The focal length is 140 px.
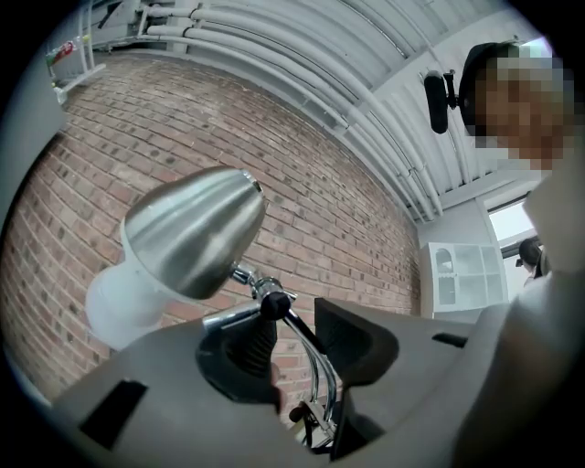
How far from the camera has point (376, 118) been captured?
0.808m

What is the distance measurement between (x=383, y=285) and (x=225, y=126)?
131.8cm

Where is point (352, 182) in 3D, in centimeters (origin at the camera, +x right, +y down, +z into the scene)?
(44.2, -37.7, 94.9)

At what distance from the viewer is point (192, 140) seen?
42.6cm

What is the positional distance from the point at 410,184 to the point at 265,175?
5.213 feet

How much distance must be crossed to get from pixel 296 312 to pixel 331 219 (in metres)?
0.466

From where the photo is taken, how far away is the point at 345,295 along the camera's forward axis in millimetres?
611

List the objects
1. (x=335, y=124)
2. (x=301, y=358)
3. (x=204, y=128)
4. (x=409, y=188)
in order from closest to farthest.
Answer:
(x=301, y=358) → (x=204, y=128) → (x=335, y=124) → (x=409, y=188)

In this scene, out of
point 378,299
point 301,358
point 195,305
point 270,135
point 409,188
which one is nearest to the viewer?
point 195,305

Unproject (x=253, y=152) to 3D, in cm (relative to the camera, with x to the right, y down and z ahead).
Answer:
(-17.9, -36.8, 56.4)

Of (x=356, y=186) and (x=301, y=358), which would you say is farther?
(x=356, y=186)

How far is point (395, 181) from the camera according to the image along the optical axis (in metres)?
1.263

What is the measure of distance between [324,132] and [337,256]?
40.03 inches

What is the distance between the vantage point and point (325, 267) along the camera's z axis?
0.596 meters

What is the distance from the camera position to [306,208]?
0.630 m

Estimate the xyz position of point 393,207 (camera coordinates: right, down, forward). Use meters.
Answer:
(1.136, -0.292, 1.347)

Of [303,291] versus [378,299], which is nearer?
[303,291]

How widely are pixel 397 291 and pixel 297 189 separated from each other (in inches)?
43.72

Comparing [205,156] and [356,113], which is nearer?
[205,156]

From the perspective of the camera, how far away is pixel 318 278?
56.1cm

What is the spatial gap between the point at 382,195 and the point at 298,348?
146.6 centimetres

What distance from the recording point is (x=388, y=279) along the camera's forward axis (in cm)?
87.3

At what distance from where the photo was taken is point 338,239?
0.690 metres
